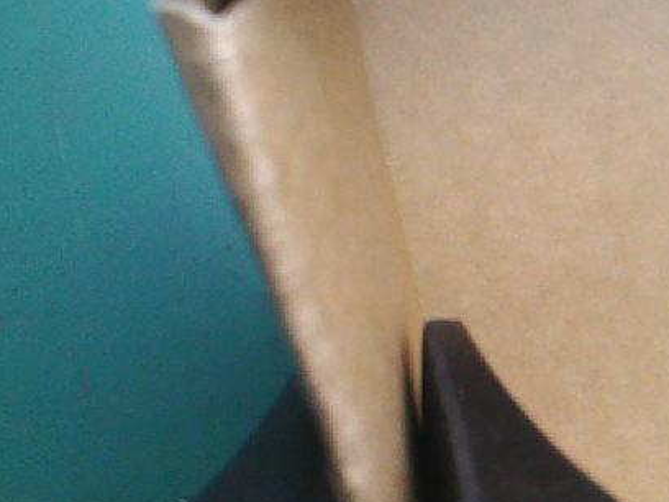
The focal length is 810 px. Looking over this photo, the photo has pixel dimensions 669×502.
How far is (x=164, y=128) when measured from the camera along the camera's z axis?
0.25m

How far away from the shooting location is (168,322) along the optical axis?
252 millimetres

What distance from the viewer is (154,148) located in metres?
0.25

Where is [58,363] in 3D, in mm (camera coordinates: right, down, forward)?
(-82, 33, 255)

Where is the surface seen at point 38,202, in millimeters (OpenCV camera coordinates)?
(-91, -15, 257)

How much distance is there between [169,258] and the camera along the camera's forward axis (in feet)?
0.83

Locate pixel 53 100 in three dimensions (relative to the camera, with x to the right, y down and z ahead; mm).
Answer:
(-87, -47, 257)

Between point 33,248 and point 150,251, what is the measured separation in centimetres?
3.6

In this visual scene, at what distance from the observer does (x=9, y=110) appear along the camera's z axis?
0.847 ft

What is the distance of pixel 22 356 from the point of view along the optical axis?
0.26m

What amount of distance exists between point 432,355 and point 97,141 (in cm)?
18.0

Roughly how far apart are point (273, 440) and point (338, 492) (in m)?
0.01

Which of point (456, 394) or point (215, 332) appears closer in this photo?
point (456, 394)

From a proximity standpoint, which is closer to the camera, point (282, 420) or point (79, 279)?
point (282, 420)

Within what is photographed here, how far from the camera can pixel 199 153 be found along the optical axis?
25.3 centimetres

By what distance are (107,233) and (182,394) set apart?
0.05 meters

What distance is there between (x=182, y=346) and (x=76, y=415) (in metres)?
0.04

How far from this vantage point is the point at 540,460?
0.265ft

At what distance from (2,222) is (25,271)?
0.02 m

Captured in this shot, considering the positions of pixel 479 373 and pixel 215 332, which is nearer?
pixel 479 373

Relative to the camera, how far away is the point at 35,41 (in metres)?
0.26
